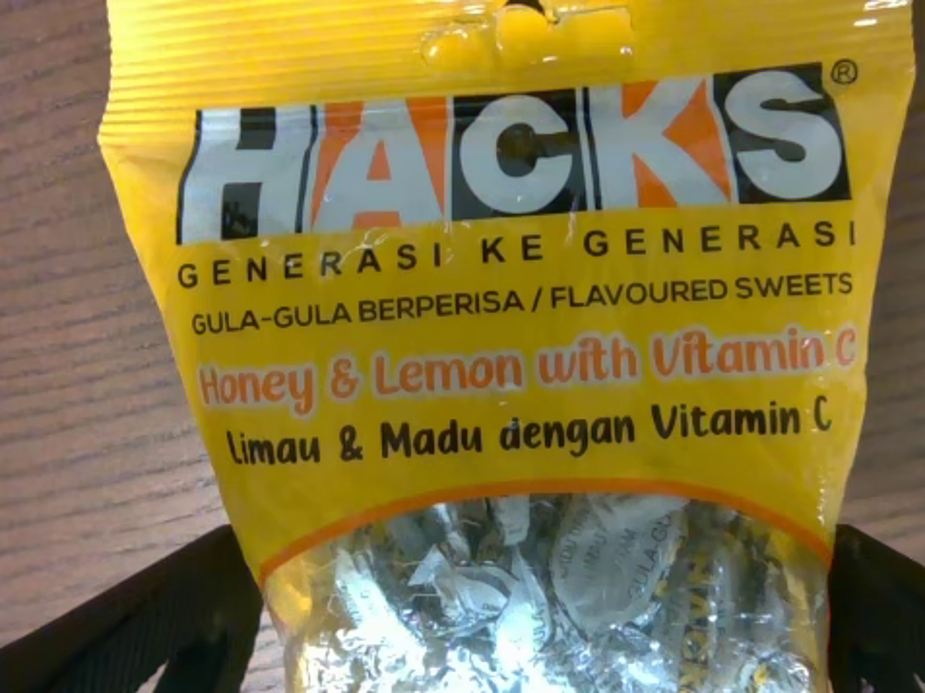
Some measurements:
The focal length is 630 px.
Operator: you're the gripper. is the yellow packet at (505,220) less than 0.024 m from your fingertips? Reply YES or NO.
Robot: NO
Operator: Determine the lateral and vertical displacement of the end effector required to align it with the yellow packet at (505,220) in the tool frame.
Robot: left by 0.003 m, up by 0.053 m
